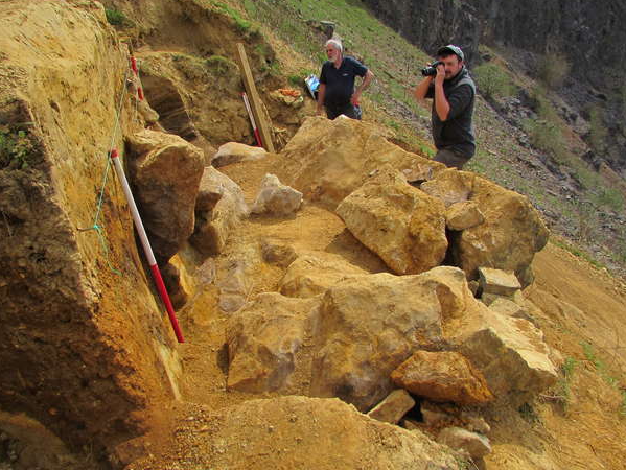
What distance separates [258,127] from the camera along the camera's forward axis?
27.4ft

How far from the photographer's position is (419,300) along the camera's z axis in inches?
129

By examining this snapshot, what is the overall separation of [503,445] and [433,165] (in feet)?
10.5

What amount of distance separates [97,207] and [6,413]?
1.03m

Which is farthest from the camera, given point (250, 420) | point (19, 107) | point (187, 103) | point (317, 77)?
point (317, 77)

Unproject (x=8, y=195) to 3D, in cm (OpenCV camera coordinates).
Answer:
(-125, -16, 199)

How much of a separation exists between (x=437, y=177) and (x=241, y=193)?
2137 mm

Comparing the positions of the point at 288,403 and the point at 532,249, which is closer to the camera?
the point at 288,403

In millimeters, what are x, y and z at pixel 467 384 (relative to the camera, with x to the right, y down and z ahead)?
(903, 877, 2917)

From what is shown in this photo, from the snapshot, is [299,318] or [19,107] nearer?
[19,107]

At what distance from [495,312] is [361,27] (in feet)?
81.5

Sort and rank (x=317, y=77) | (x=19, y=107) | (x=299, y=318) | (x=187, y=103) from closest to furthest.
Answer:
1. (x=19, y=107)
2. (x=299, y=318)
3. (x=187, y=103)
4. (x=317, y=77)

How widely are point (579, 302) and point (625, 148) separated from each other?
1360 inches

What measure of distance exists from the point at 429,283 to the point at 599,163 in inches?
1374

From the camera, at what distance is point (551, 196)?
22.2m

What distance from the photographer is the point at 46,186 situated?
6.75 feet

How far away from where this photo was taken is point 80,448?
88.3 inches

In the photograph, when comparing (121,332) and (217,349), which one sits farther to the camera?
(217,349)

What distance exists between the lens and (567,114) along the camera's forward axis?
1417 inches

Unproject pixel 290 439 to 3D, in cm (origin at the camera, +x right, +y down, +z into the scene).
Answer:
(-11, 98, 238)

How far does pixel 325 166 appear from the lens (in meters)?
5.78

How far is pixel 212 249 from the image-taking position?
4.39 meters

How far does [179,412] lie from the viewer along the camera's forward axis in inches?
98.3
